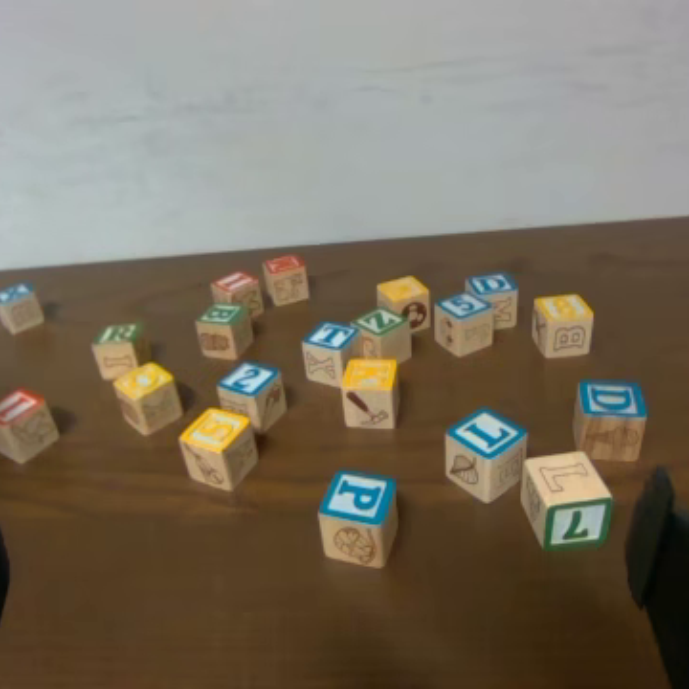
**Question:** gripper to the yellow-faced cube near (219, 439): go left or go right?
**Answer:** My answer: left.

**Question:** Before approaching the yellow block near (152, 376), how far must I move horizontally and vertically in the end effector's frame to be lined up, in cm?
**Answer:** To center the yellow block near (152, 376) on the tool axis, the gripper moves 10 cm left and 11 cm down.

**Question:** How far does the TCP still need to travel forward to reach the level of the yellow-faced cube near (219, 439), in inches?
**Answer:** Approximately 8 in.

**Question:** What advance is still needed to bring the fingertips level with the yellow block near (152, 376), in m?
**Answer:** 0.28 m more.

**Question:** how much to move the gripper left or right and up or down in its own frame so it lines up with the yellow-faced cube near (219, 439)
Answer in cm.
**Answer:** The alignment correction needed for the yellow-faced cube near (219, 439) in the gripper's frame is 5 cm left and 12 cm down.

